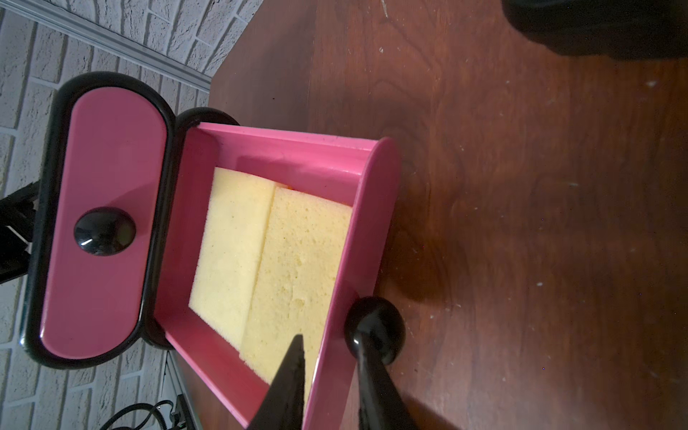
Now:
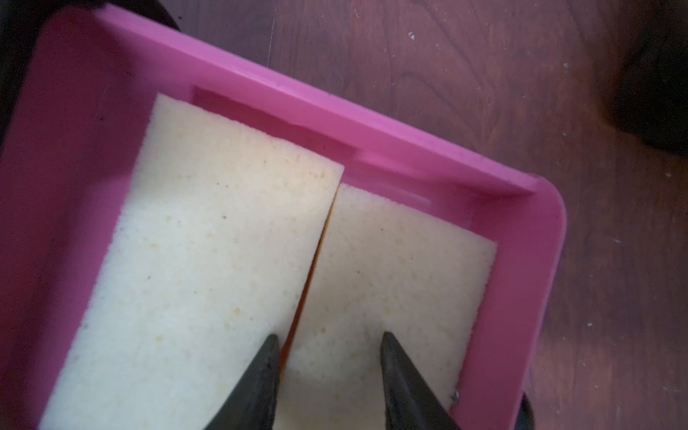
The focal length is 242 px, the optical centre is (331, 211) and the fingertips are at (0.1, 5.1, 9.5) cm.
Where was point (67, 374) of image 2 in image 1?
[194, 285]
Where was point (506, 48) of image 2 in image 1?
[451, 23]
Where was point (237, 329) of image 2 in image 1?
[237, 271]
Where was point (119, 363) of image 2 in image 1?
[205, 282]
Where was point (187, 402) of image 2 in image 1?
[222, 304]
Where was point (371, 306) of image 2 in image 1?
[290, 258]
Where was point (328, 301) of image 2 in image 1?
[271, 255]
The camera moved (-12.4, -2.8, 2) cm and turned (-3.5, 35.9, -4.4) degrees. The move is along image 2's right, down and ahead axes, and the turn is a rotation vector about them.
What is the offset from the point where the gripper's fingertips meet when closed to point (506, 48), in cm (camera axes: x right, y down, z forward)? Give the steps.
Same point in image 1: (451, 23)
Lens distortion: small
Corrected for the turn = (451, 23) rotated by (3.5, -35.9, 4.4) degrees = (306, 25)
Parallax in x = 306 − 506 = -200 px
Pixels from centre = 306 − 331 = -25 px
Depth = (focal length × move right − pixels from centre × move ahead) / parallax = (242 × (-12.4) − (-25) × 2) / (-200) = (-3000.8 − (-50)) / (-200) = -2950.8 / (-200) = 14.8 cm
Right of the camera ≈ 10.8 cm
Down from the camera ≈ -9.3 cm
Offset = (right, down, depth) − fingertips = (10.8, -9.3, 14.8) − (0.1, 5.1, 9.5) = (10.7, -14.4, 5.3) cm
Would closing now pinch that exact spot? no
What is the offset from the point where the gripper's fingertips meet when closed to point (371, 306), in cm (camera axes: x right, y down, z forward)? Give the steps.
Same point in image 1: (290, 258)
Lens distortion: small
Corrected for the turn = (290, 258) rotated by (3.5, -35.9, 4.4) degrees = (82, 246)
Parallax in x = 82 − 371 = -289 px
Pixels from centre = 82 − 331 = -249 px
Depth = (focal length × move right − pixels from centre × move ahead) / parallax = (242 × (-12.4) − (-249) × 2) / (-289) = (-3000.8 − (-498)) / (-289) = -2502.8 / (-289) = 8.7 cm
Right of the camera ≈ 1.4 cm
Down from the camera ≈ 3.2 cm
Offset = (right, down, depth) − fingertips = (1.4, 3.2, 8.7) − (0.1, 5.1, 9.5) = (1.3, -1.9, -0.8) cm
Would closing now pinch that exact spot? no
